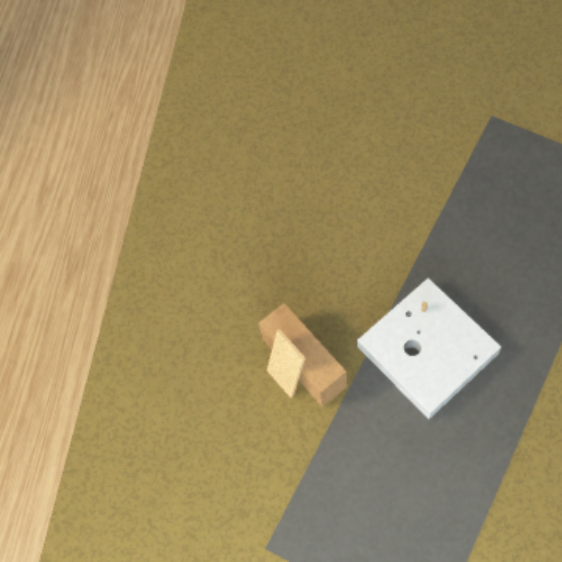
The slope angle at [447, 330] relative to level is 0°.
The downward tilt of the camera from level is 65°.
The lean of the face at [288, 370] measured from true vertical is 16°.
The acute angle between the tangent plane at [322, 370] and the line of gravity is 90°.
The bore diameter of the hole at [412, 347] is 0.8 inches.
